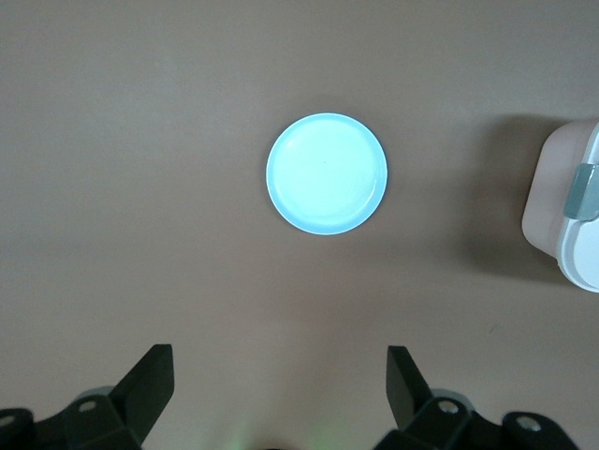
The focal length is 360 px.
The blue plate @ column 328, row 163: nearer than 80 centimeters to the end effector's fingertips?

Yes.

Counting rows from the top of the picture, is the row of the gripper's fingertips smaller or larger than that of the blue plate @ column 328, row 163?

Larger.

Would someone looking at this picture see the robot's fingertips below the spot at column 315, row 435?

No.

